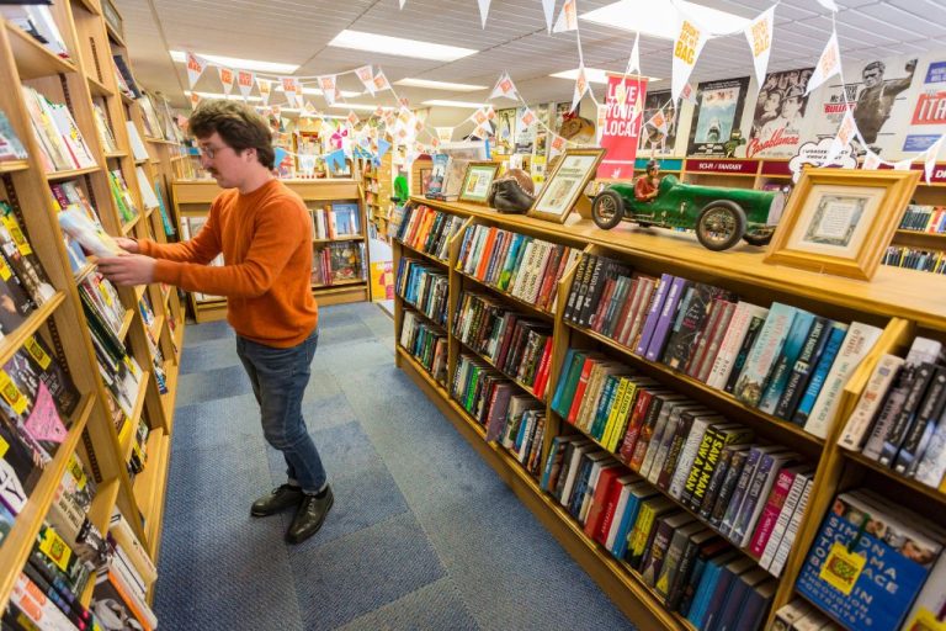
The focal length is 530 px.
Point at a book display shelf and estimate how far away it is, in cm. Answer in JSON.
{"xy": [327, 238], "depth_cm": 430.7}
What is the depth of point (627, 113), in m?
2.916
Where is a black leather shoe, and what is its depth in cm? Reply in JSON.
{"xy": [309, 517], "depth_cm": 193.8}
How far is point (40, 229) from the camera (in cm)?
124.1
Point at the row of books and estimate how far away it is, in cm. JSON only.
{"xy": [724, 339], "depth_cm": 130.0}
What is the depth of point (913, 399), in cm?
97.3
